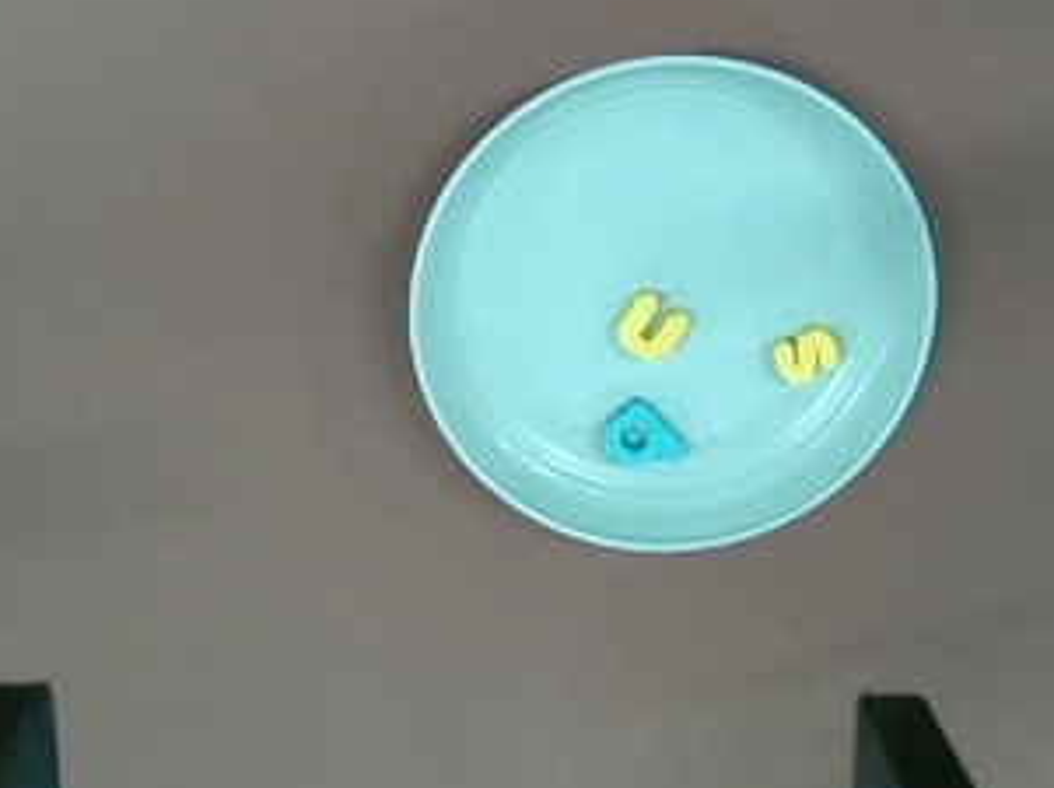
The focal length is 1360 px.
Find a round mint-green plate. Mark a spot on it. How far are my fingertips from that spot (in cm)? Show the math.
Where the fingertips would meet: at (469, 723), depth ≈ 16.4 cm
Round mint-green plate: at (709, 187), depth ≈ 51.5 cm
Ahead = object depth - fingertip depth = 51.5 - 16.4 = 35.1 cm
Right of the fingertips ≈ 6.8 cm
Down from the fingertips ≈ -7.6 cm
Distance = sqrt(ahead^2 + right^2 + down^2) = sqrt(35.1^2 + 6.8^2 + (-7.6)^2) = 36.6 cm
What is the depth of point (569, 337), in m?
0.53
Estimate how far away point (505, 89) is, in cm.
50.6
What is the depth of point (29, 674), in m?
0.57
